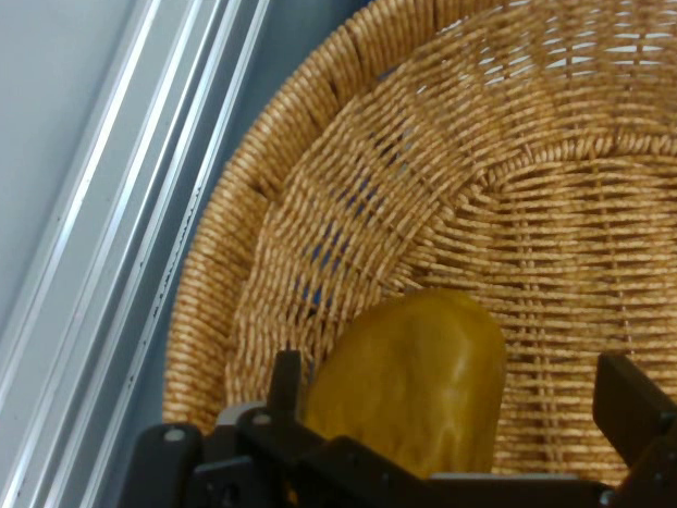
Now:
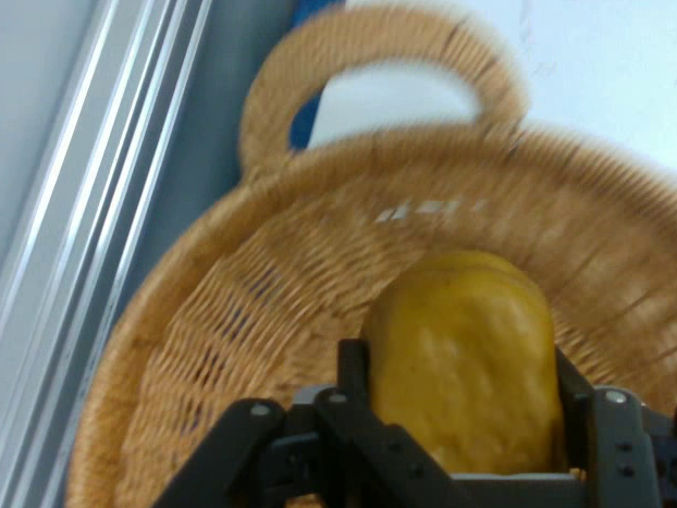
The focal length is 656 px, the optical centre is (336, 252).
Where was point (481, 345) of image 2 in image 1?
out of view
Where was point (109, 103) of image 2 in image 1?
out of view
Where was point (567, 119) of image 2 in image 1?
out of view
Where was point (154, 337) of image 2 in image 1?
[275, 182]
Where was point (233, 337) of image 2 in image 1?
[360, 210]
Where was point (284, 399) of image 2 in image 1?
[425, 290]
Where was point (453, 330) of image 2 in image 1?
out of view
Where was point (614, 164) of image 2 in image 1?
out of view
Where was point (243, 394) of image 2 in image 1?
[370, 282]
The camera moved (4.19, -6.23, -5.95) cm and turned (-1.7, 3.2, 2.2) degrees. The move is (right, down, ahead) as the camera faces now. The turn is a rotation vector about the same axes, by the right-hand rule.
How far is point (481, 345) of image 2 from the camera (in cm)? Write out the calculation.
In image 1: out of view, so can't triangulate
Estimated depth: about 15.2 cm
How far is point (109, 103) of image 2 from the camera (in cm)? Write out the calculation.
In image 1: out of view, so can't triangulate
Estimated depth: about 45.9 cm
